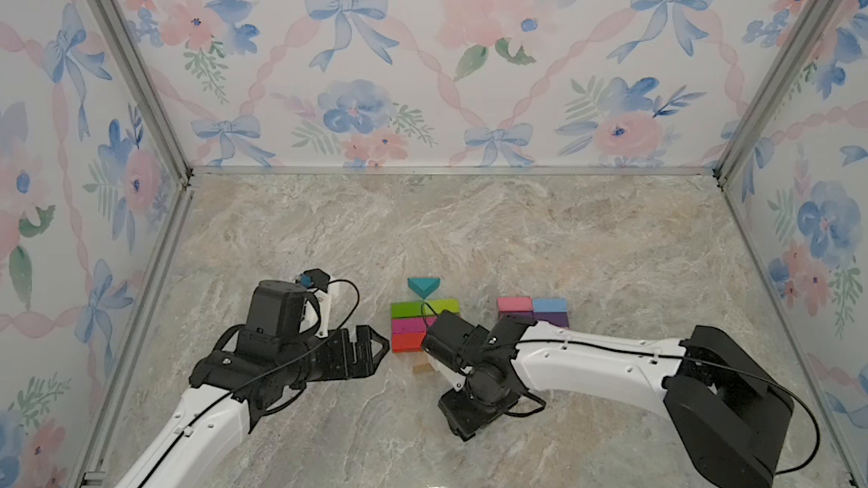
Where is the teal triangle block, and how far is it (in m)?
(422, 287), 1.023 m
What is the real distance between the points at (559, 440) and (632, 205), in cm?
53.4
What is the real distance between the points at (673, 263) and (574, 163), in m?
0.307
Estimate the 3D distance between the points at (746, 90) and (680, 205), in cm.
25.2
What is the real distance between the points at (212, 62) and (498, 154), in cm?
60.8
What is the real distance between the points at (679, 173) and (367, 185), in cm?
67.9
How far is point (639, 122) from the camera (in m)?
1.178
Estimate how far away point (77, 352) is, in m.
0.919
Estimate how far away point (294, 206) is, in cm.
117.5
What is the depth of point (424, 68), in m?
1.073
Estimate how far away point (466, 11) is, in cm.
98.6
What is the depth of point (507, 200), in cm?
118.7
